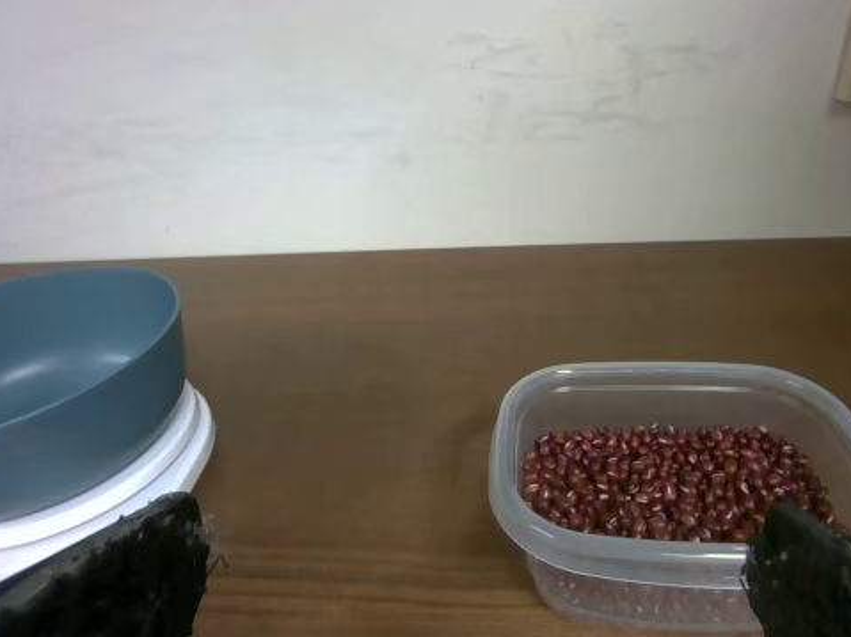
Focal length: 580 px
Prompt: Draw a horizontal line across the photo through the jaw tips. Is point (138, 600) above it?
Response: no

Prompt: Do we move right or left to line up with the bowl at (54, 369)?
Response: left

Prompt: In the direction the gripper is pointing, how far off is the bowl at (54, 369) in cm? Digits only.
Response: 24

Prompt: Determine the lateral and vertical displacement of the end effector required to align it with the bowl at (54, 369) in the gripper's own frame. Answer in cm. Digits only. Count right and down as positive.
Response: (-27, 11)

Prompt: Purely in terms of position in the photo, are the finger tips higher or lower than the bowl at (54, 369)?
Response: lower

